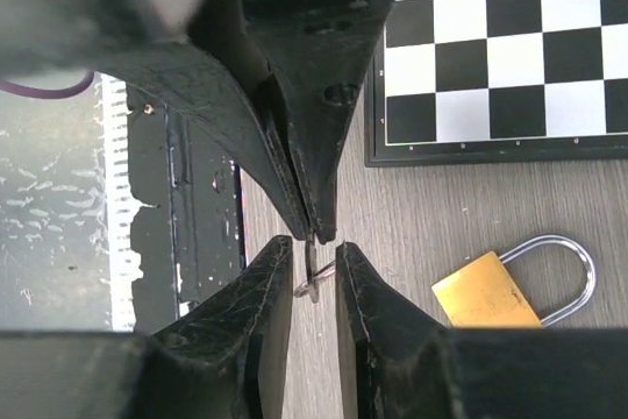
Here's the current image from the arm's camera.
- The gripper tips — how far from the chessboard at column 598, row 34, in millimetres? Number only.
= 279
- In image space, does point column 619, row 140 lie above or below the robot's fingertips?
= above
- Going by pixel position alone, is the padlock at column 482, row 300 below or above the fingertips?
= below
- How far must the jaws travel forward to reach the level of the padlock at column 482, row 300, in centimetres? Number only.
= 7.6
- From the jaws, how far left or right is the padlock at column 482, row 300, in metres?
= right: 0.110
